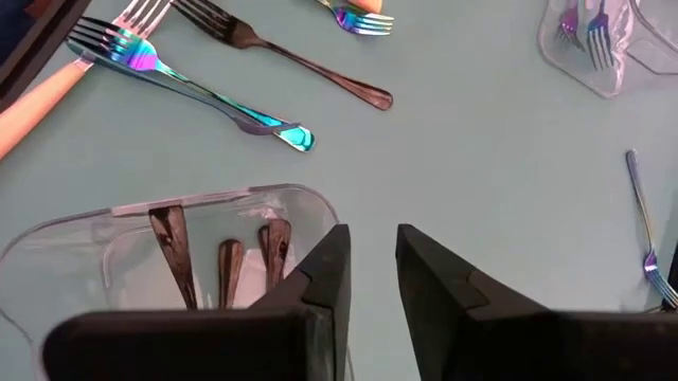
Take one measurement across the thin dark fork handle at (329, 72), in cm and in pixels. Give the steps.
True span ≈ 13.2 cm
Edges: (264, 40), (391, 104)
Span in pixels = sqrt((391 - 264)^2 + (104 - 40)^2) = 142 px
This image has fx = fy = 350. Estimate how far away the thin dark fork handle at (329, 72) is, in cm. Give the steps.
Depth = focal length * true span / span in pixels = 350 * 13.2 / 142 = 32.5 cm
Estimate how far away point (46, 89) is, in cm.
24.2
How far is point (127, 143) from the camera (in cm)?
26.6
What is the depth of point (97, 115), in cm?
26.1
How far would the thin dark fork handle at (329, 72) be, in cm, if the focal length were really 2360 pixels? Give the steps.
Depth = focal length * true span / span in pixels = 2360 * 13.2 / 142 = 219.4 cm
